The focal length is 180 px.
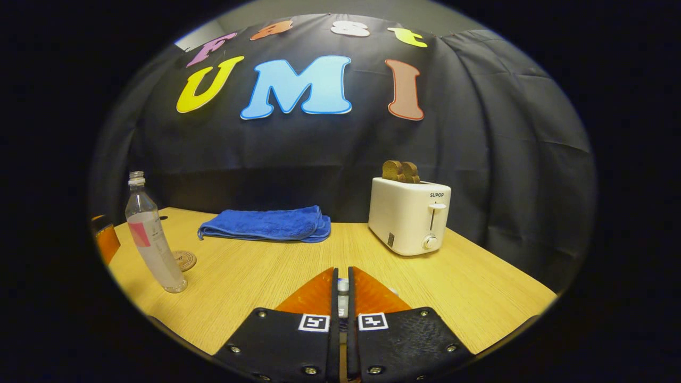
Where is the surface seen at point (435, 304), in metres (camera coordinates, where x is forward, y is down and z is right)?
(0.167, 0.175, 0.135)

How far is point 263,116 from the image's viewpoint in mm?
425

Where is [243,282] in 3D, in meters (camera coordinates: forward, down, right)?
(0.206, 0.158, -0.155)

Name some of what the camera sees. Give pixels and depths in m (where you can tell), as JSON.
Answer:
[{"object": "white toaster", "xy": [409, 215], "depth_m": 0.290}, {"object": "folded blue towel", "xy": [265, 224], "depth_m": 0.401}, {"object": "bottle", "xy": [151, 239]}, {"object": "wooden table", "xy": [468, 288], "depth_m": 0.182}, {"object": "teapot lid", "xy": [343, 288]}]

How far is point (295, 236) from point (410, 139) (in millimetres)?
479

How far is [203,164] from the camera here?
434 millimetres

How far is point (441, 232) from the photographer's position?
0.300 metres

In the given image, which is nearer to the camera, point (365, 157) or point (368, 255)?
point (368, 255)

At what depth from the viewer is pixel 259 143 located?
1.459 ft

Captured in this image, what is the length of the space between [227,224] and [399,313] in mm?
449

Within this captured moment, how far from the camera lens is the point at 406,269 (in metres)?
0.269

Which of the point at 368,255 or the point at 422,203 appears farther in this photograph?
the point at 368,255

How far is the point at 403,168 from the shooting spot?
0.369 meters

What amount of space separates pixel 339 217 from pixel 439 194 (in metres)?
0.317

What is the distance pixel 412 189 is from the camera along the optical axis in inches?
11.17

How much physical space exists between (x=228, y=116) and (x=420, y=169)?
671 mm

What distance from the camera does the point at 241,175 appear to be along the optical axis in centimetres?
46.4
